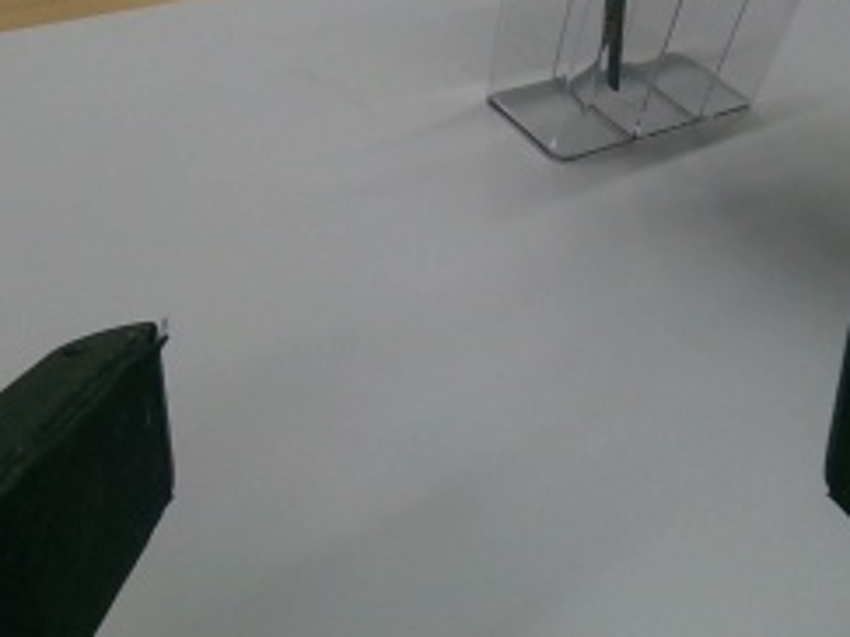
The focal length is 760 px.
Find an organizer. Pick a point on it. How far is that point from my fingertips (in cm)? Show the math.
Where the fingertips would meet: at (484, 362), depth ≈ 11.4 cm
Organizer: at (634, 57), depth ≈ 30.3 cm
Ahead = object depth - fingertip depth = 30.3 - 11.4 = 18.9 cm
Right of the fingertips ≈ 7.6 cm
Down from the fingertips ≈ -10.9 cm
Total distance = √(ahead² + right² + down²) = √(18.9² + 7.6² + (-10.9)²) = 23.1 cm
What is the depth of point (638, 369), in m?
0.247
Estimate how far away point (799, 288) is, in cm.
28.2
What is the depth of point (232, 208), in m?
0.287
